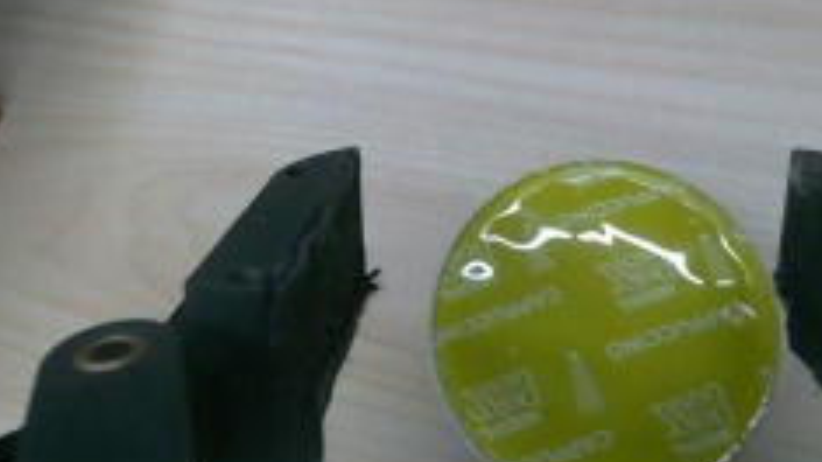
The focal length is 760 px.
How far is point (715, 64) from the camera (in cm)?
17.5
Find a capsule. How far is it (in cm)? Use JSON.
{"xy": [606, 337], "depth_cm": 10.8}
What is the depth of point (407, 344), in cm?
15.4
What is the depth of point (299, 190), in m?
0.090
